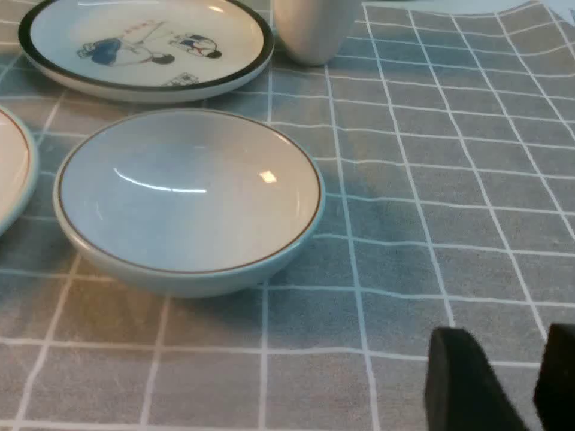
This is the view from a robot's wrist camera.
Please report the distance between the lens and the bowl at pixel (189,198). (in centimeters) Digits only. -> 31.8
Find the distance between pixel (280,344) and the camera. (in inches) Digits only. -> 10.4
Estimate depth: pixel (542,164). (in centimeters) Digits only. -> 40.2
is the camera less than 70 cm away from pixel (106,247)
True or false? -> true
